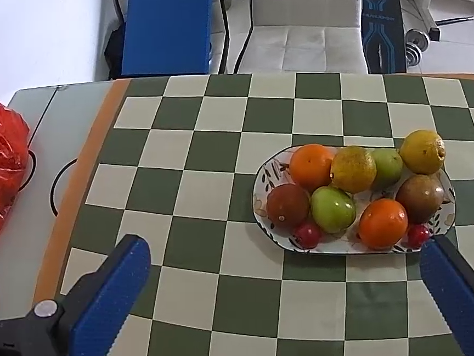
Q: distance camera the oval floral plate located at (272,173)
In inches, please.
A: 18.0 in, roughly.
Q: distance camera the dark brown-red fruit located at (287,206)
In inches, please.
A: 15.2 in, roughly.
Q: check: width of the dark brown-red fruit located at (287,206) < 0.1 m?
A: Yes
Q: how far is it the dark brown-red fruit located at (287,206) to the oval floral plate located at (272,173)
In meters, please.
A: The distance is about 0.079 m.
